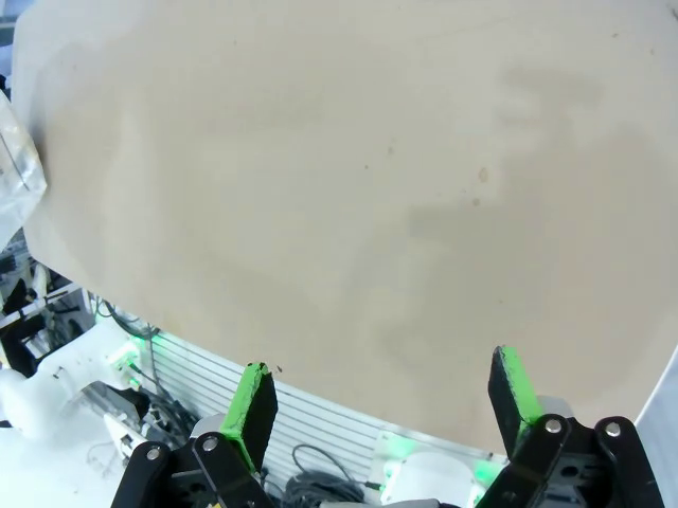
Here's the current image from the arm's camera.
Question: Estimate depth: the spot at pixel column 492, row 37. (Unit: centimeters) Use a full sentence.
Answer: The spot at pixel column 492, row 37 appears at a camera distance of 24.3 cm.

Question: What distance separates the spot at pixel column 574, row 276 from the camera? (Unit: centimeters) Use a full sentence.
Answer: From the lens, the spot at pixel column 574, row 276 is about 28.7 cm away.

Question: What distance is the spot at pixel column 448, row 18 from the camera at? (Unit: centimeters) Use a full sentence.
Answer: The spot at pixel column 448, row 18 is at a depth of 24.9 cm.

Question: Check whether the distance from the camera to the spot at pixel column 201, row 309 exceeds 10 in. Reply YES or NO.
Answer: YES

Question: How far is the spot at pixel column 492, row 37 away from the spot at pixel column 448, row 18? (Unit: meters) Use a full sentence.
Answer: The direct distance between the spot at pixel column 492, row 37 and the spot at pixel column 448, row 18 works out to 0.037 m.

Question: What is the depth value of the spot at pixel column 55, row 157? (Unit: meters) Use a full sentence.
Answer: Seen from the camera, the spot at pixel column 55, row 157 lies at a depth of 0.494 m.

